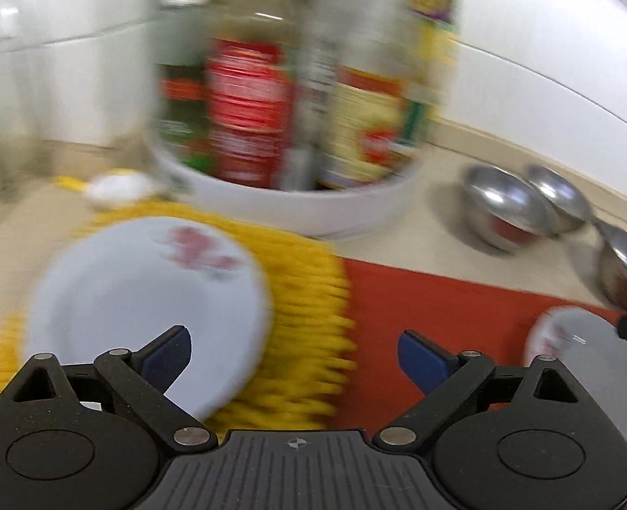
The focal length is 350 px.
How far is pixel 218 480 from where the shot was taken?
47mm

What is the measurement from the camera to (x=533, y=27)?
32.6 centimetres

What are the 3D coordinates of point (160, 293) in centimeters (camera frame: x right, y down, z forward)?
(-10.1, 2.6, 21.5)

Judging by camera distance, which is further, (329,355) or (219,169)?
(219,169)

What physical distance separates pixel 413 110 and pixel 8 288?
0.379m

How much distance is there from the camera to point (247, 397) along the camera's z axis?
0.573ft

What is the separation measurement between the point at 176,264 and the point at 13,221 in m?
0.217

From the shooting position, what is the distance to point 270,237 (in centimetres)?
25.5

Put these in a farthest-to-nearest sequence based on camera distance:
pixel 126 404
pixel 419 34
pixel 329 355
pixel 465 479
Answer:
pixel 419 34
pixel 329 355
pixel 126 404
pixel 465 479

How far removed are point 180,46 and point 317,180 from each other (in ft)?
0.492

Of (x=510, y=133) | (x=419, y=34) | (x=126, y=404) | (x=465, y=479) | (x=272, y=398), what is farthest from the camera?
(x=510, y=133)

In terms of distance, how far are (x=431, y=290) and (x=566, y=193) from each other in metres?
0.285

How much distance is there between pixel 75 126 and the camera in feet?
0.938

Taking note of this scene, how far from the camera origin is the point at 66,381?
6.7cm

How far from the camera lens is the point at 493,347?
23.5 cm

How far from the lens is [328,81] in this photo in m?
0.216

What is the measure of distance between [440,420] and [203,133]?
10.16 inches

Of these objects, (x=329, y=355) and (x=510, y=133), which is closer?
(x=329, y=355)

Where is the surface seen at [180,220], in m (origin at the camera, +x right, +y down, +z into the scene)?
(-0.101, -0.026, 0.251)

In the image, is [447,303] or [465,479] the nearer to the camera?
[465,479]

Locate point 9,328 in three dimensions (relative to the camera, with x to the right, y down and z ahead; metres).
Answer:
(-0.210, 0.053, 0.167)

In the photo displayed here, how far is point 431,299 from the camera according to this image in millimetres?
262

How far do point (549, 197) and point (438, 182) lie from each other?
16.1 cm
